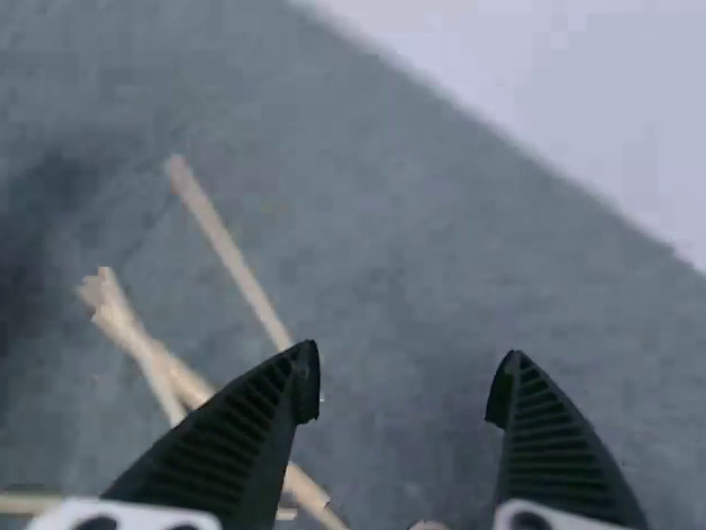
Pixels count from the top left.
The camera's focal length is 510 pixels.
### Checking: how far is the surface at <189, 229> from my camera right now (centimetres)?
34.8 centimetres

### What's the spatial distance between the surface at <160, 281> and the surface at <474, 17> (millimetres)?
317 millimetres

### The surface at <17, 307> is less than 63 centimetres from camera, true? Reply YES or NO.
YES

